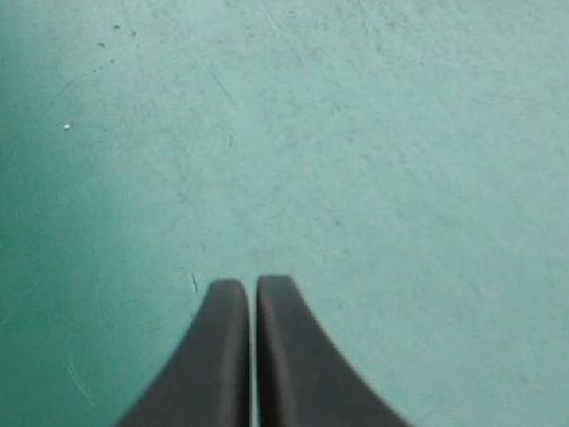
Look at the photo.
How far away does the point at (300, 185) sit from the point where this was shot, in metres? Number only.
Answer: 0.307
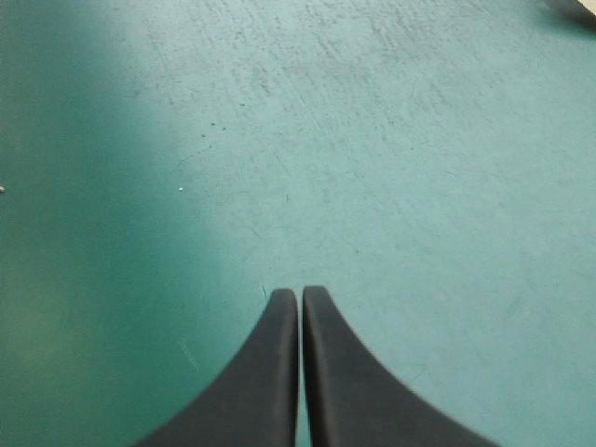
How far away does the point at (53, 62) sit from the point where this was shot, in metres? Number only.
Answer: 0.417
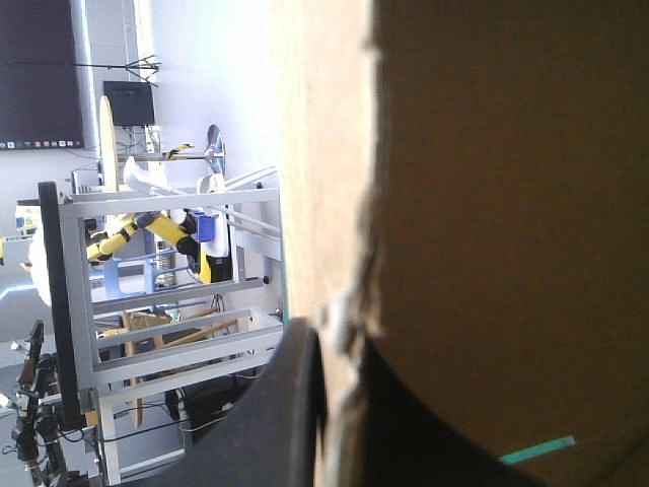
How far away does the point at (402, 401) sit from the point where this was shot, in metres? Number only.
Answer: 0.079
